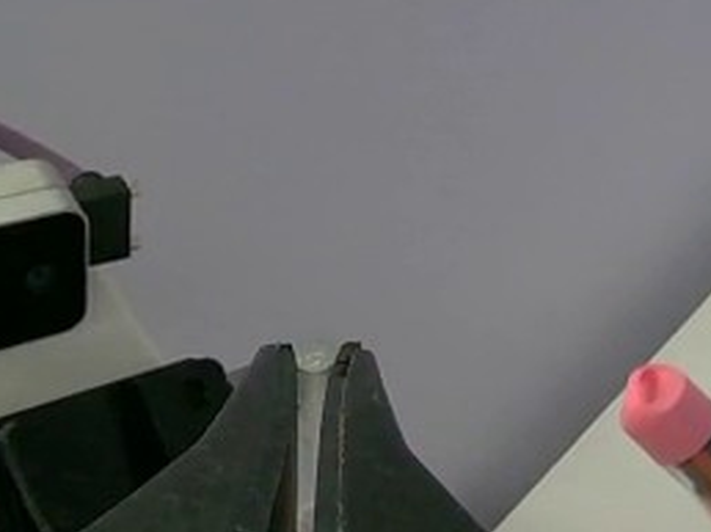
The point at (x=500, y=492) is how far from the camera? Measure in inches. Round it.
34 in
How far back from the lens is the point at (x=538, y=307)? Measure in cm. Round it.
86 cm
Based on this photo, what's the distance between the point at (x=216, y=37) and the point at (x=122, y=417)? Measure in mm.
565 mm
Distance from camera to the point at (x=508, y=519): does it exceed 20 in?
Yes
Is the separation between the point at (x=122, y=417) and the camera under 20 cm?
No
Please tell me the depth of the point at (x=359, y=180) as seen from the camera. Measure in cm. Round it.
81 cm
